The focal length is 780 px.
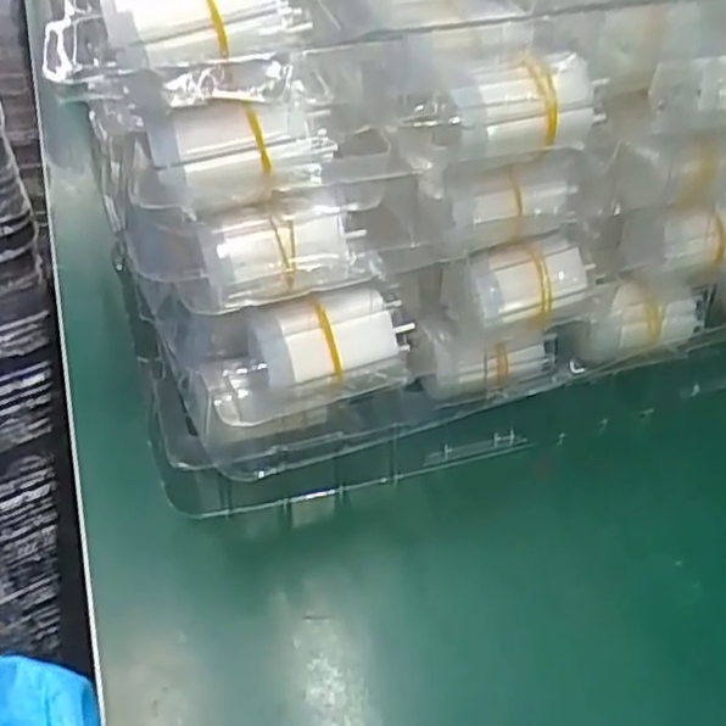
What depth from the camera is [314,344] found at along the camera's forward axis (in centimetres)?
30.1

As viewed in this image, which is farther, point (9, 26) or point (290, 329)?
point (9, 26)

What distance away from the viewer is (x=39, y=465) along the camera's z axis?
27.29 inches

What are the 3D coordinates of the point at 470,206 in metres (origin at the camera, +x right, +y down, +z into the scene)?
(0.045, -0.065, 0.322)

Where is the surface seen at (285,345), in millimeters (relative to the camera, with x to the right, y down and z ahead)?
(-30, -7, 300)

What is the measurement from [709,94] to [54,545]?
685mm

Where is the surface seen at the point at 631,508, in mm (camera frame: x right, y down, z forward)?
(135, 73, 390)

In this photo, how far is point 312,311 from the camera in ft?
1.00

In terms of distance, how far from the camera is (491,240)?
0.33m

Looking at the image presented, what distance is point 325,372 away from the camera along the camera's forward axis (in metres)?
0.30

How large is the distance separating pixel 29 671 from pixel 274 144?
0.632ft

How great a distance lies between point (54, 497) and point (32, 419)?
0.342ft

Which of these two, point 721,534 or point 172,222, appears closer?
point 172,222

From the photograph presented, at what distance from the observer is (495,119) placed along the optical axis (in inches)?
11.29

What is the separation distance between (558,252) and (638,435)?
0.342 feet

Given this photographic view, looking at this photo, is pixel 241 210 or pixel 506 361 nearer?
pixel 241 210

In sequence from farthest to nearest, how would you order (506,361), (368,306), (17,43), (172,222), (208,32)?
(17,43), (506,361), (368,306), (172,222), (208,32)

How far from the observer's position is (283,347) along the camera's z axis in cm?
30.1

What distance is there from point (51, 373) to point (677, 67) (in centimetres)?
51.4

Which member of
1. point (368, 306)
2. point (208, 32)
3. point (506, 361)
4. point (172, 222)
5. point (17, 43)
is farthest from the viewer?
point (17, 43)

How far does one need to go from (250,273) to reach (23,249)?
0.35 meters

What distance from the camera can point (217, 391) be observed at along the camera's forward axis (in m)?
0.33

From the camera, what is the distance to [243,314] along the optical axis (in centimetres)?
30.1
